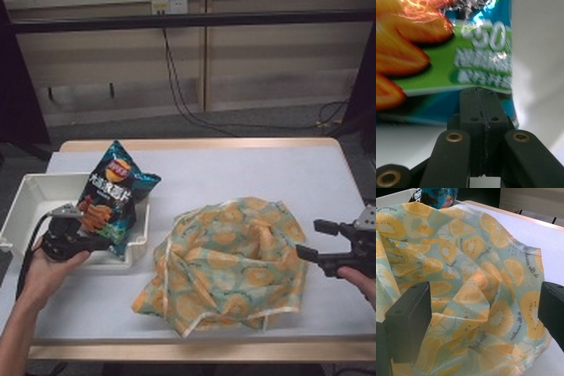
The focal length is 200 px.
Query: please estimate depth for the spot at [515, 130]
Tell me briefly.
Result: The spot at [515, 130] sits about 8 cm away.
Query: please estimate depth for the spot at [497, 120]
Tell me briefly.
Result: The spot at [497, 120] sits about 8 cm away.
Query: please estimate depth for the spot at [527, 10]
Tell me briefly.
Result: The spot at [527, 10] sits about 15 cm away.
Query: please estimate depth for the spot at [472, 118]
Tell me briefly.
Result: The spot at [472, 118] sits about 8 cm away.
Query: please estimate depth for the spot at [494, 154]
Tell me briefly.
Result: The spot at [494, 154] sits about 8 cm away.
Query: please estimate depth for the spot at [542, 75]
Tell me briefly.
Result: The spot at [542, 75] sits about 16 cm away.
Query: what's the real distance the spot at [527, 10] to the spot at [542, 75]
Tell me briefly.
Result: Approximately 5 cm.
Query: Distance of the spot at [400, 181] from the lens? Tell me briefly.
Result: That's 5 cm.
